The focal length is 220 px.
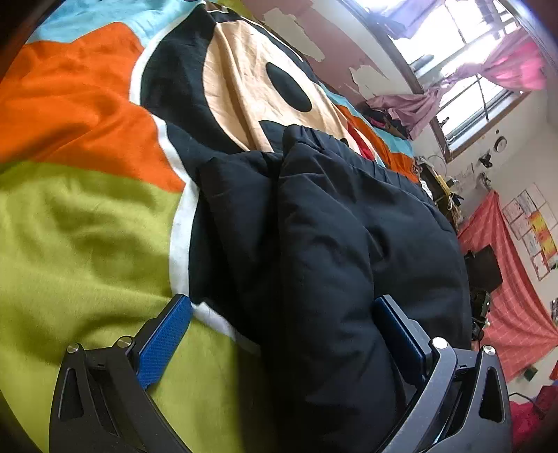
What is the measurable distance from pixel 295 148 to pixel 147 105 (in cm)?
14.4

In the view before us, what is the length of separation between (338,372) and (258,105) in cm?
28.5

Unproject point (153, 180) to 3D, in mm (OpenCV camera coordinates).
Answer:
(-89, -38, 128)

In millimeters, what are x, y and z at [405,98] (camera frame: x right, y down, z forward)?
(754, -819, 927)

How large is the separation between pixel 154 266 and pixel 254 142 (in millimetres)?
163

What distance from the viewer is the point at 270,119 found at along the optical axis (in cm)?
24.9

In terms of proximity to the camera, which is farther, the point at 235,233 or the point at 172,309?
the point at 235,233

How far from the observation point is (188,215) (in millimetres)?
142

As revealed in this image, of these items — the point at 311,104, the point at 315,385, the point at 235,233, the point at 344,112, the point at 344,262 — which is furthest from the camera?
the point at 344,112

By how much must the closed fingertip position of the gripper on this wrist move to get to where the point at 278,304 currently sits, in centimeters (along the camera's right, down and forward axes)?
(-0.1, 0.3, -2.0)

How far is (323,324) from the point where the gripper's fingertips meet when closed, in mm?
49

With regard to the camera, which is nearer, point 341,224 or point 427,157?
point 341,224

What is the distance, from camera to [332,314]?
87 millimetres

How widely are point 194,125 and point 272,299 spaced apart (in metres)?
0.168

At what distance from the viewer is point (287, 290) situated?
98 millimetres

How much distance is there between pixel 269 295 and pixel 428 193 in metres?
1.332

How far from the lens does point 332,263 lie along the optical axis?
10.2 cm

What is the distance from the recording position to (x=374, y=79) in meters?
0.871

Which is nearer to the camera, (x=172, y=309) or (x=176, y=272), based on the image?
(x=172, y=309)

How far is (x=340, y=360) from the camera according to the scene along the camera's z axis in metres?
0.076

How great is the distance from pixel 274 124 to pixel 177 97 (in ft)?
0.409

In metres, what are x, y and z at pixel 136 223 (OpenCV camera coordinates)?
(-0.088, -0.007, 0.109)

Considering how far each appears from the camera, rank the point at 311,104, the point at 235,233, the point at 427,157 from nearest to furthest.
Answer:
1. the point at 235,233
2. the point at 311,104
3. the point at 427,157

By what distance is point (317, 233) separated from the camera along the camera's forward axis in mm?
107

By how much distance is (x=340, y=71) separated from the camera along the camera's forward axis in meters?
0.849

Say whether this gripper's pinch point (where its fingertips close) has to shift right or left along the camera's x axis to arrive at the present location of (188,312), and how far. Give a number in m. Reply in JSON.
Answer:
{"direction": "left", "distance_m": 0.049}

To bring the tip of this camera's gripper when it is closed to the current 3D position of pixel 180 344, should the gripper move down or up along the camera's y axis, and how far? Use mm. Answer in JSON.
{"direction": "down", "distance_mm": 21}
